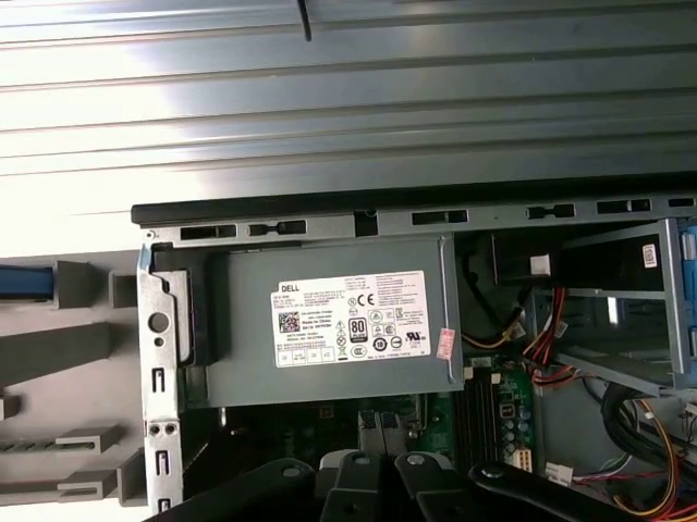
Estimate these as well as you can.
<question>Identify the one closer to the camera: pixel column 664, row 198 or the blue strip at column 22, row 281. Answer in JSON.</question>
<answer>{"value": "pixel column 664, row 198"}</answer>
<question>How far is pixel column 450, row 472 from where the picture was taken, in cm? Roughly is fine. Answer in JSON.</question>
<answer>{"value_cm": 11}</answer>
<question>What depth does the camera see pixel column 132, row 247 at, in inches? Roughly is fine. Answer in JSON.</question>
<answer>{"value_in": 15}</answer>
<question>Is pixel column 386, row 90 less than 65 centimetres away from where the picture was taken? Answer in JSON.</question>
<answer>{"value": true}</answer>
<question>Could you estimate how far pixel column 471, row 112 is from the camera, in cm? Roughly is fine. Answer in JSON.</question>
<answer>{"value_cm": 38}</answer>
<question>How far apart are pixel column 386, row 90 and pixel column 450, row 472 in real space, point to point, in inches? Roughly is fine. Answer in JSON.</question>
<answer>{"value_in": 14}</answer>
